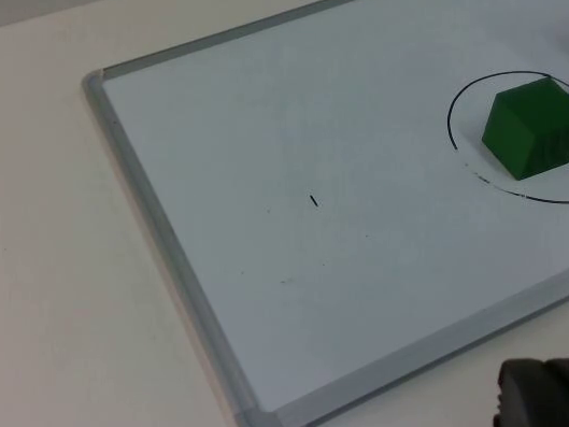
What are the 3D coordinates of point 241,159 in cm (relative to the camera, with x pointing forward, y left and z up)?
(53.7, 3.5, 4.4)

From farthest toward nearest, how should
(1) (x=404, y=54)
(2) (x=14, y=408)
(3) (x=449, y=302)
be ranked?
(1) (x=404, y=54), (3) (x=449, y=302), (2) (x=14, y=408)

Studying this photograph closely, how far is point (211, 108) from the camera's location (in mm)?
581

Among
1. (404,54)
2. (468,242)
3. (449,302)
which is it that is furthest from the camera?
(404,54)

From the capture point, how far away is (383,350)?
16.50 inches

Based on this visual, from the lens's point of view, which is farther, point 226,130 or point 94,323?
point 226,130

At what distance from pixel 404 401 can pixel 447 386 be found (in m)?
0.029

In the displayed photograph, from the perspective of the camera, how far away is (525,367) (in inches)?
4.46

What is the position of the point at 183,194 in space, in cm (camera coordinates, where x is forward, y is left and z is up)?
(51.5, 7.9, 1.5)

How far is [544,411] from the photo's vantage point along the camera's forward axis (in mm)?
96

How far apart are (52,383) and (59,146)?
0.221m

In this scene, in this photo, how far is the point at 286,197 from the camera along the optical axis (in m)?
0.508

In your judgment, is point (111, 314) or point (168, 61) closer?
point (111, 314)

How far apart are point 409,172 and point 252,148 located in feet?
0.423

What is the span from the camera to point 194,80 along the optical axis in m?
0.608

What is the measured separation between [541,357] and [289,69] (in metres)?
0.335

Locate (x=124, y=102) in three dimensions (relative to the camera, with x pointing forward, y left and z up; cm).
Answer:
(59.1, 14.3, 9.9)

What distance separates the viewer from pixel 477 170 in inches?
20.29

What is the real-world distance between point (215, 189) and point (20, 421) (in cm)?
21.3

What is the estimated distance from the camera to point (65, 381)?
41.6cm

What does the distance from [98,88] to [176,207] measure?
0.170m

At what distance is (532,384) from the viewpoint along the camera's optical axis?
105mm
